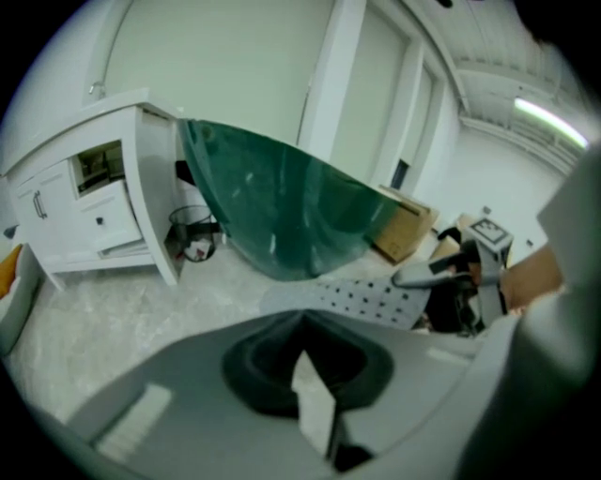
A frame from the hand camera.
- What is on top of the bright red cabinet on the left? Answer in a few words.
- The cabinet is white, not red.
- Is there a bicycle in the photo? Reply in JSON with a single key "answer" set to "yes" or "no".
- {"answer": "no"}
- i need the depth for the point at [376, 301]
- 20 cm
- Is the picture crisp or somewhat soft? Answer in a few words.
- Somewhat soft and blurry
